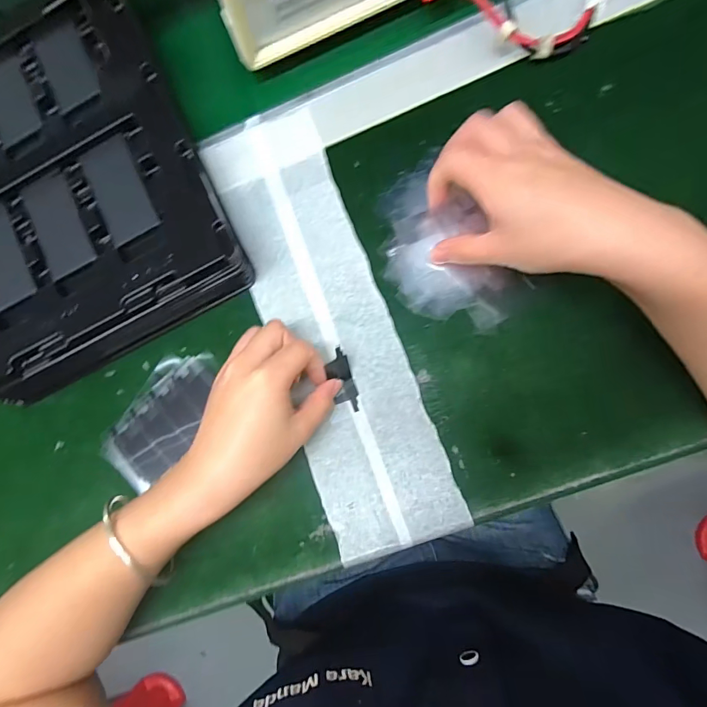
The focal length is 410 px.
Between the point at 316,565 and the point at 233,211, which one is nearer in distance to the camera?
the point at 316,565

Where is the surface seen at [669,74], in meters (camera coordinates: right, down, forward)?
(0.212, -0.187, 0.332)

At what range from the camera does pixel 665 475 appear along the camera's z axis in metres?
0.910

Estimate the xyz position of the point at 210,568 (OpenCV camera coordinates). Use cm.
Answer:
(-10.7, 16.0, 28.1)

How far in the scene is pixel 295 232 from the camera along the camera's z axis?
327mm

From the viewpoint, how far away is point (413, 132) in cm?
34.2

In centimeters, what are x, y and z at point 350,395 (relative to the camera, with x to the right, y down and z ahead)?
(-0.4, 3.3, 30.1)

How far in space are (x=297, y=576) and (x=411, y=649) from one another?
3.45 inches

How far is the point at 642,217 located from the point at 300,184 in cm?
22.1

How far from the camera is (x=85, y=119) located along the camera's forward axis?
11.92 inches

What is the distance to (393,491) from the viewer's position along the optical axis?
0.935ft

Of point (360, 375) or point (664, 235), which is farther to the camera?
point (360, 375)

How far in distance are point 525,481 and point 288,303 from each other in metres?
0.208

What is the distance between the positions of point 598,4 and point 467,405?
0.979ft

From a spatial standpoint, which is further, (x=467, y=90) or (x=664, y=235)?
(x=467, y=90)

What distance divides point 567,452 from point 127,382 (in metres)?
0.325

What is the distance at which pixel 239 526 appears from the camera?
11.18 inches

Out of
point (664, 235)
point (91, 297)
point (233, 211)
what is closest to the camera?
point (664, 235)

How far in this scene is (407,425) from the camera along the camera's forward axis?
0.294 metres

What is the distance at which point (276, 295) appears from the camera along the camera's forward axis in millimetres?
319

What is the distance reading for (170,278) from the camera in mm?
276

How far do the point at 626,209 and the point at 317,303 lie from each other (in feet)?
0.618

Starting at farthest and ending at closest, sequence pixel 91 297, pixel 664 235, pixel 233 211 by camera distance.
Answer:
pixel 233 211 → pixel 91 297 → pixel 664 235
